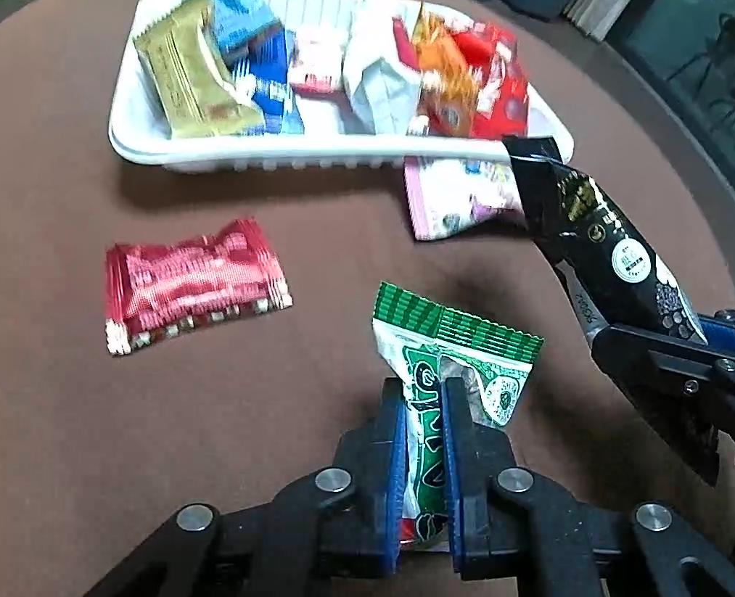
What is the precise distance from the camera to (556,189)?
14.5 cm

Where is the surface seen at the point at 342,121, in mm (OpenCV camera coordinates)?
(-17, -105, 255)

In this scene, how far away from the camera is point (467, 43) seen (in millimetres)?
267

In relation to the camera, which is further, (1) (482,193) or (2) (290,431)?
(1) (482,193)

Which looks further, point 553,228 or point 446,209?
point 446,209

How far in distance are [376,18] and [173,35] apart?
0.518 ft

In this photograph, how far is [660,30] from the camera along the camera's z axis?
6.161 feet

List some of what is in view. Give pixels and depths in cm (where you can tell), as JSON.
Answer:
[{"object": "green packet", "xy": [458, 364], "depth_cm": 12.8}, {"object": "bench", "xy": [38, 380]}]

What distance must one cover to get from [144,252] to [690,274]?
1.186 ft

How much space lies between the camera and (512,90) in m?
0.264

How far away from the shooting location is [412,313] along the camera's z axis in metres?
0.127

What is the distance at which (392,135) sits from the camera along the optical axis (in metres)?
0.226

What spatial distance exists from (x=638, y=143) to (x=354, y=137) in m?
0.340

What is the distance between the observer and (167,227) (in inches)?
7.49

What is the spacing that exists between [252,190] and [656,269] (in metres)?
0.182

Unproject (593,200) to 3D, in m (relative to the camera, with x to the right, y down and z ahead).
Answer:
(0.078, -0.034, 0.140)

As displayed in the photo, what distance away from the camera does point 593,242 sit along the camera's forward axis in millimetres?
142

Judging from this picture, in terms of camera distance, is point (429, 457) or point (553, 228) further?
point (553, 228)
